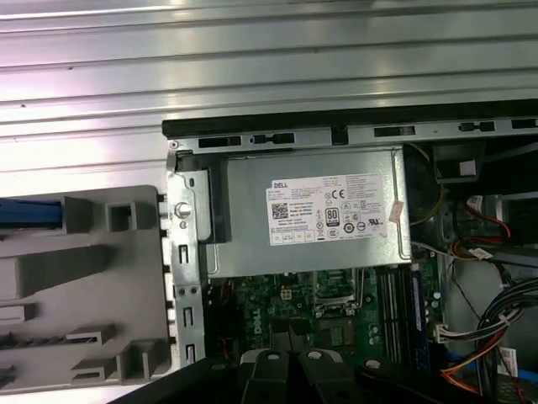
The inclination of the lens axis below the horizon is 86 degrees.
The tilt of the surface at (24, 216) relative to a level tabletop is 89 degrees.
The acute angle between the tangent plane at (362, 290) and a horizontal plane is 3 degrees.
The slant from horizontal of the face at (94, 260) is 89 degrees.
